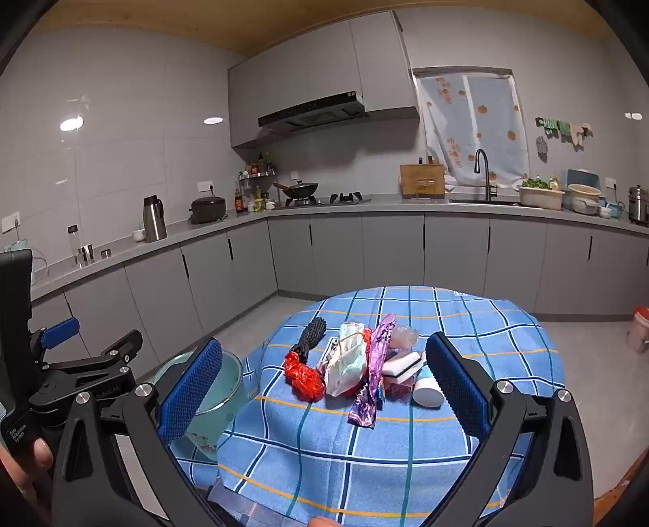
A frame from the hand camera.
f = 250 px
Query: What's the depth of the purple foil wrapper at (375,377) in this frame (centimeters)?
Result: 34.0 cm
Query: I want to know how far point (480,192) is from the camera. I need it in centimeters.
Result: 167.6 cm
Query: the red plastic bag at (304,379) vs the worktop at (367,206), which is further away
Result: the worktop
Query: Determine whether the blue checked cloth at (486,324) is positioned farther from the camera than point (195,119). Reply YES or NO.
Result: NO
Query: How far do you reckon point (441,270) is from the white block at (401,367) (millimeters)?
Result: 1348 mm
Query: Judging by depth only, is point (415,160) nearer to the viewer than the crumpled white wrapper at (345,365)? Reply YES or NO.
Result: NO
